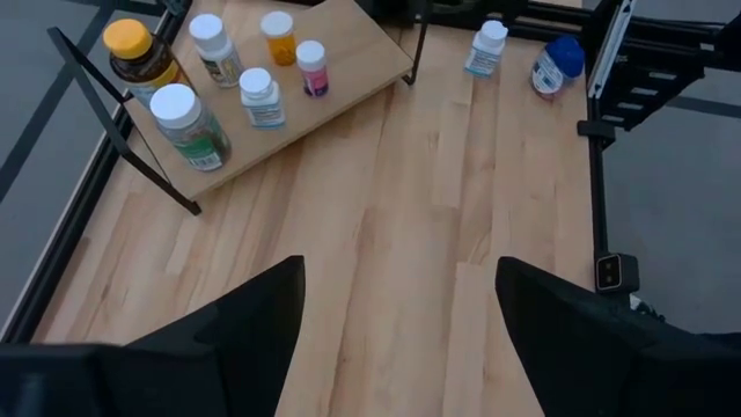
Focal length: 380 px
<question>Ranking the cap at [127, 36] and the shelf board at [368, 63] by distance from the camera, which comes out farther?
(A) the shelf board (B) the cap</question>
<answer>A</answer>
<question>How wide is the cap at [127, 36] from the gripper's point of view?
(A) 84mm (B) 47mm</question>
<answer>B</answer>
